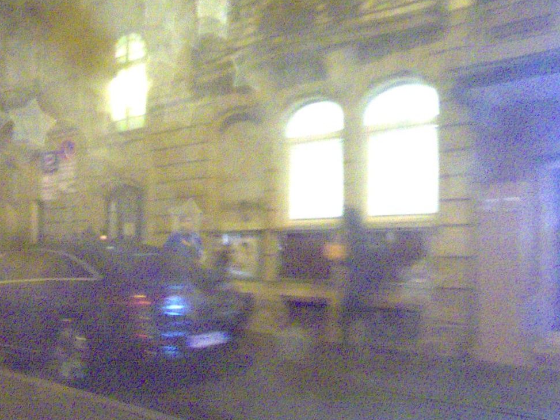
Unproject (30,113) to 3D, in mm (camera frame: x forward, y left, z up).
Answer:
(13073, 5859, 2222)

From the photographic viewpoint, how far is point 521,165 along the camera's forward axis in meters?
7.00

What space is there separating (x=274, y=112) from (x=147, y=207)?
3548 mm

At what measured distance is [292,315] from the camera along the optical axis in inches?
356

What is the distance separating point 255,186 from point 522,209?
4.31 metres

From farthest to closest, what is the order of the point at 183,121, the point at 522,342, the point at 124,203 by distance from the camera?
the point at 124,203 → the point at 183,121 → the point at 522,342

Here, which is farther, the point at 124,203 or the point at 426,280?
the point at 124,203

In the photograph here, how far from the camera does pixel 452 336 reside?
7.31m

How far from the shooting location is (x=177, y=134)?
1057cm

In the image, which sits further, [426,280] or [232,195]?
[232,195]

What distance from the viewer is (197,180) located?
33.7 feet

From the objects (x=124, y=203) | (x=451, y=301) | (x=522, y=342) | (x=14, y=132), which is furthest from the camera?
(x=14, y=132)

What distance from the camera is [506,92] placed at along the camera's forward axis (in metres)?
6.68

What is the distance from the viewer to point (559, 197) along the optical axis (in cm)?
713

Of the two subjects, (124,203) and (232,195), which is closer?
(232,195)

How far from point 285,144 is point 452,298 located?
3568mm

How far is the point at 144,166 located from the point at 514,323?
7.31 m

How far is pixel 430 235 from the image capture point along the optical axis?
7.69 meters

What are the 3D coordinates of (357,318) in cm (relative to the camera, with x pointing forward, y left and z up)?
(744, -97, -136)

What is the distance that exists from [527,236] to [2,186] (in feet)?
42.3

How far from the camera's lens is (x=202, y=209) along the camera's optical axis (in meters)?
10.1

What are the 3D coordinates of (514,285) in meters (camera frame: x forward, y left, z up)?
(6.95, -2.70, -0.85)

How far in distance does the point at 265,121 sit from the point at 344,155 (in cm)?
157
